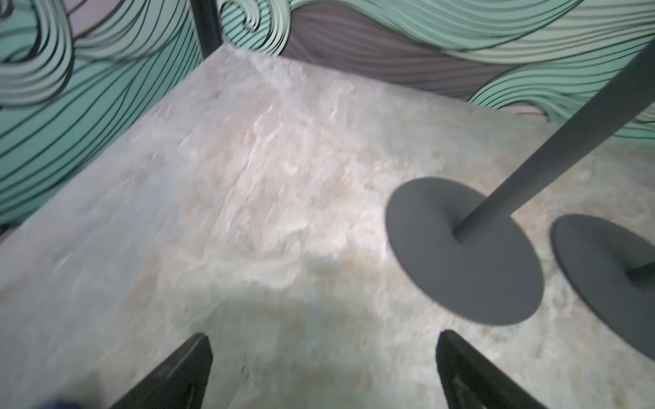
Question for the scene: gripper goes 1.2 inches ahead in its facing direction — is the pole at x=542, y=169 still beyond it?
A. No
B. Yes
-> B.
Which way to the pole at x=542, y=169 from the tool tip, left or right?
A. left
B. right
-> B.
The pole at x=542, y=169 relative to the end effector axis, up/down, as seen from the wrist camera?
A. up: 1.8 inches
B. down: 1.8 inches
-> A.
